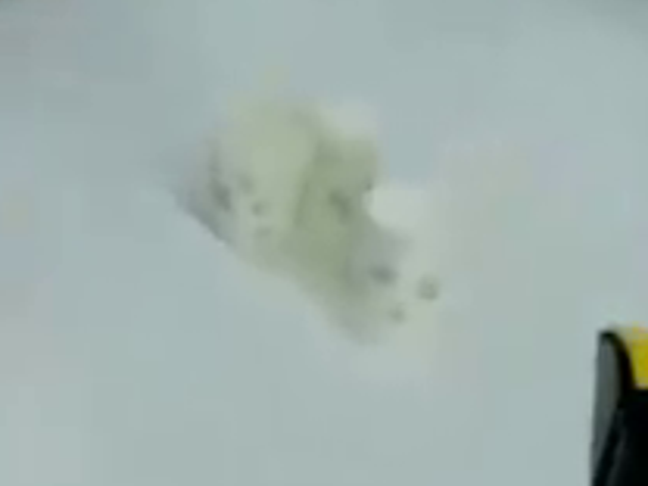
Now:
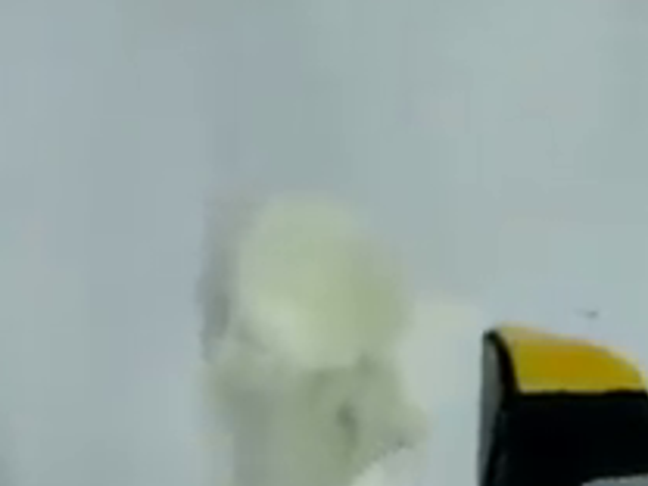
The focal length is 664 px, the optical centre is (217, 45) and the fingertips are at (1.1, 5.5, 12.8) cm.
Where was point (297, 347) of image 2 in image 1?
[279, 173]
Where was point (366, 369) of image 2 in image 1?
[323, 158]
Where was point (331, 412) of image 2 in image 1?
[325, 199]
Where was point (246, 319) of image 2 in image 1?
[244, 175]
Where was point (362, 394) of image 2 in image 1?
[332, 177]
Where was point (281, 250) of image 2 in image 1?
[245, 123]
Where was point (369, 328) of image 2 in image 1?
[309, 133]
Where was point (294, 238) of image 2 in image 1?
[248, 112]
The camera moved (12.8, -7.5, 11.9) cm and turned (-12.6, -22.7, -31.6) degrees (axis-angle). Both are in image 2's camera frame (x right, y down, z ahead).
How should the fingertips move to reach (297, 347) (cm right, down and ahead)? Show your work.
In image 1: (279, 173)
Lens distortion: too large to triangulate
Depth ≈ 24.2 cm
Right of the camera ≈ 3.2 cm
Down from the camera ≈ 11.9 cm
From the fingertips = (right, down, depth) - fingertips = (3.2, 11.9, 24.2) - (1.1, 5.5, 12.8) = (2.1, 6.4, 11.4) cm
Would closing now pinch that exact spot? no
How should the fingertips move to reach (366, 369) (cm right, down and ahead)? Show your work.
In image 1: (323, 158)
Lens distortion: too large to triangulate
Depth ≈ 23.3 cm
Right of the camera ≈ 5.8 cm
Down from the camera ≈ 12.7 cm
From the fingertips = (right, down, depth) - fingertips = (5.8, 12.7, 23.3) - (1.1, 5.5, 12.8) = (4.7, 7.2, 10.5) cm
Would closing now pinch that exact spot? no
